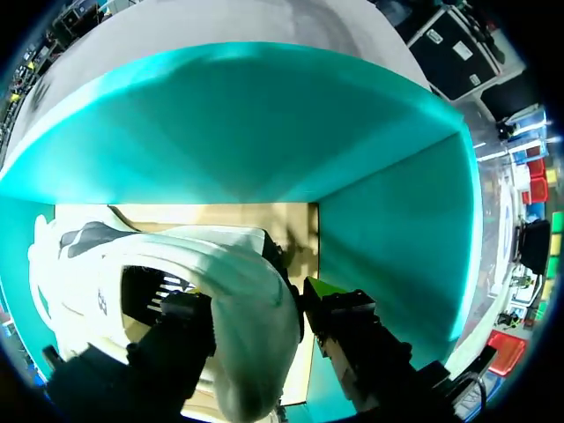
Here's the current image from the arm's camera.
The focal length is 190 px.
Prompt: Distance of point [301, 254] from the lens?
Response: Estimated at 159 mm.

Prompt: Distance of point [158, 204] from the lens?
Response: Estimated at 141 mm.

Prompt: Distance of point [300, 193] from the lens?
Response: Estimated at 126 mm.

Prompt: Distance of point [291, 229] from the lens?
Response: Estimated at 158 mm.

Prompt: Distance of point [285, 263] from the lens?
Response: Estimated at 157 mm.

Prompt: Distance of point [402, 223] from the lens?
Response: Estimated at 61 mm.

